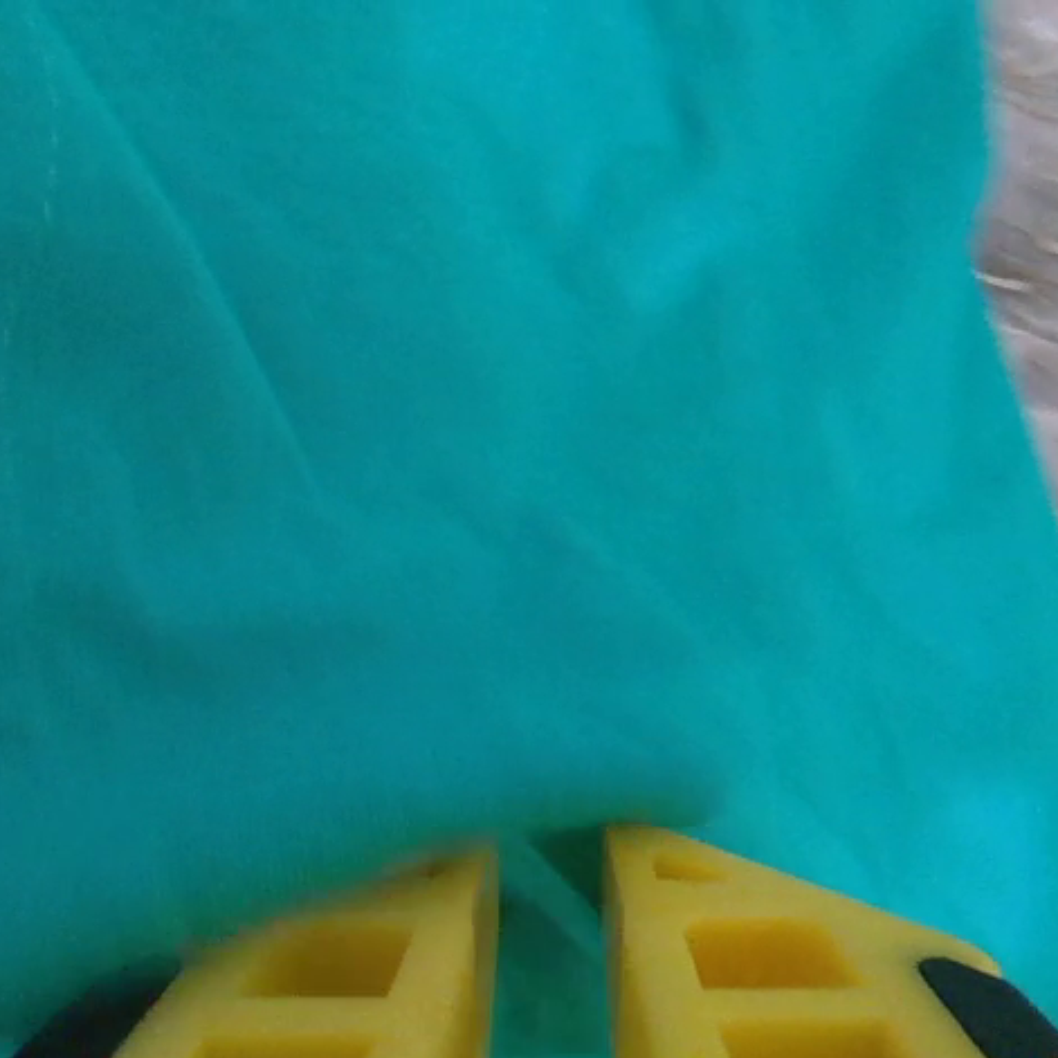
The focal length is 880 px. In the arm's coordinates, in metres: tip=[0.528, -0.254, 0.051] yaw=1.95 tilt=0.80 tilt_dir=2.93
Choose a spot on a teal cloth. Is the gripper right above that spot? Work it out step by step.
Teal cloth: pixel (549, 297)
Going straight down, the gripper lands at: (478, 850)
Gap right in the image ≈ 0.009 m
Gap up in the image ≈ 0.075 m
Image right, in the arm's axes = (cos(yaw), sin(yaw)) = (cos(1.95), sin(1.95)) = (-0.370, 0.929)
Image up, in the arm's axes = (-sin(yaw), cos(yaw)) = (-0.929, -0.370)
Move = gap right * image right + gap up * image up = 0.009 * (-0.370, 0.929) + 0.075 * (-0.929, -0.370) = (-0.073, -0.019) m
New position = tip + move = (0.528, -0.254) + (-0.073, -0.019) = (0.455, -0.273) m
Distance to move = sqrt((-0.073)^2 + (-0.019)^2) = 0.075 m
Lined up (within 0.02 m)? 0.075 >= 0.02, so no
